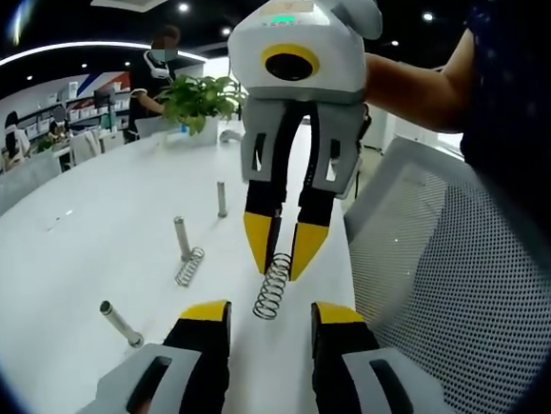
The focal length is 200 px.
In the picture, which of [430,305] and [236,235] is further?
[236,235]

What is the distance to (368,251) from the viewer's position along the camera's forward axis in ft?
0.902

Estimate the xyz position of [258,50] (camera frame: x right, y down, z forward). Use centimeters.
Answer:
(-0.8, -7.2, 7.2)

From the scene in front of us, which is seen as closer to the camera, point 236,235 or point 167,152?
point 236,235

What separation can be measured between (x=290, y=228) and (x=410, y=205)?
17.8 cm

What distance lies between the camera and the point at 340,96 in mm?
101

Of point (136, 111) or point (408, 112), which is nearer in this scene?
point (408, 112)

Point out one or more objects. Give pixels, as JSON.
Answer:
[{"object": "grey mesh panel", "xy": [450, 260]}]

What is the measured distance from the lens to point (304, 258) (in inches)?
5.16

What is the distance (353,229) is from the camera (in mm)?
333

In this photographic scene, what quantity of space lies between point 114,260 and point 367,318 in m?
0.335

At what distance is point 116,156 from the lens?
2.309 ft

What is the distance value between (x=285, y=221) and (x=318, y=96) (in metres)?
0.228

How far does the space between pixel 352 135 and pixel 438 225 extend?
155 mm

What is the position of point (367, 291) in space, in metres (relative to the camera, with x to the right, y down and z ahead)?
(0.121, 0.110, 0.227)

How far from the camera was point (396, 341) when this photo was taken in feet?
0.469

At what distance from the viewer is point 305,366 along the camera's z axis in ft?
0.408

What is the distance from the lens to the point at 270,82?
0.319 ft
